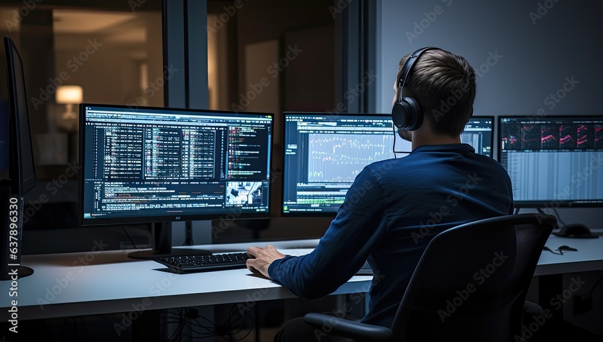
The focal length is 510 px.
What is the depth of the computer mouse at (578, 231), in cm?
223.8
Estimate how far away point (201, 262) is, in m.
1.590
